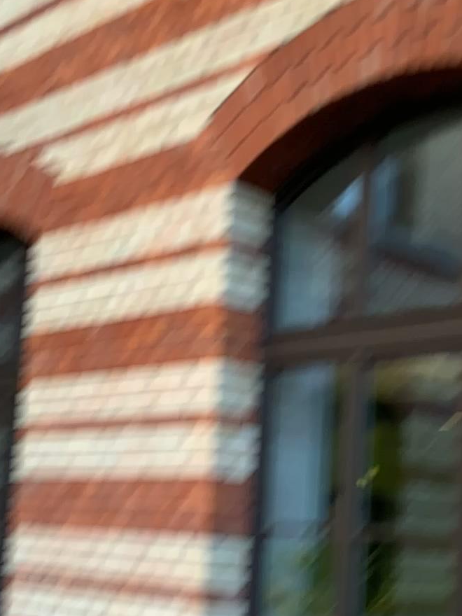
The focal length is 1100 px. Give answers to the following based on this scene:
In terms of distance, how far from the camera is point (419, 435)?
4204 mm

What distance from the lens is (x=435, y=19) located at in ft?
14.1

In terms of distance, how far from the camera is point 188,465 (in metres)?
4.85

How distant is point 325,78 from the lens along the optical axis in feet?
15.4

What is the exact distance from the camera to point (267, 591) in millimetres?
4672

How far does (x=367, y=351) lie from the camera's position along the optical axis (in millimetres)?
4559

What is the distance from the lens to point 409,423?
4283mm

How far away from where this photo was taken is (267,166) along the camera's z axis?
4949 mm
